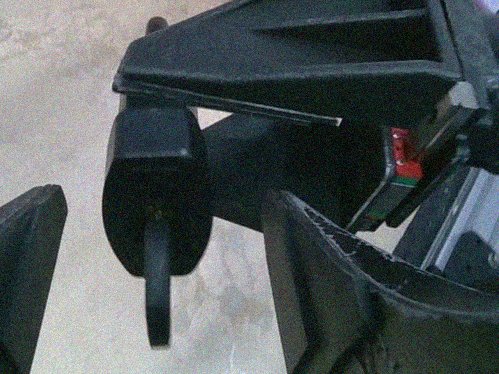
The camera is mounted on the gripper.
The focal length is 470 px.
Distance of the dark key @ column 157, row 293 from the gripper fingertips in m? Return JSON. {"value_m": 0.043}
